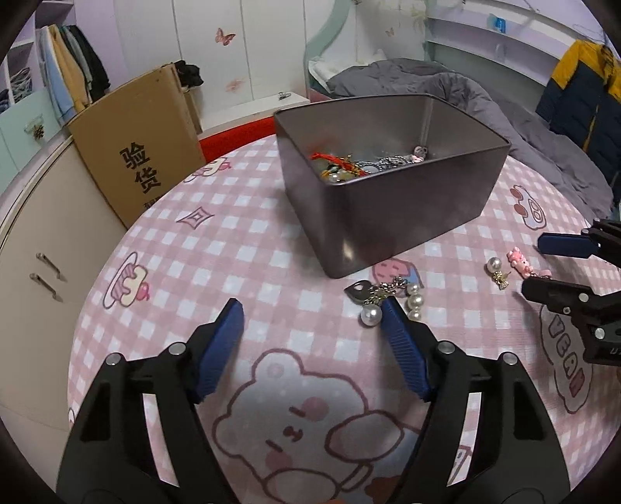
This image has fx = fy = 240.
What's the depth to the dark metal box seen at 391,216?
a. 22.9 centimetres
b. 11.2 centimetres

b

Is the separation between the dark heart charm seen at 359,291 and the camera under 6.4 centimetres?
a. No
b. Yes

a

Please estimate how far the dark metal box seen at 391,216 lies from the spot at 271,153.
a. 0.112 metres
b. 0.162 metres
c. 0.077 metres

b

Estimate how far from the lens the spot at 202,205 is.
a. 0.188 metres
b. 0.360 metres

a

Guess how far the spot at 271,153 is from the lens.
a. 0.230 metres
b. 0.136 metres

a

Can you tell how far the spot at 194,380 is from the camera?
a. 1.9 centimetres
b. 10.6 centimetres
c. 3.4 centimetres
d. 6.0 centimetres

d

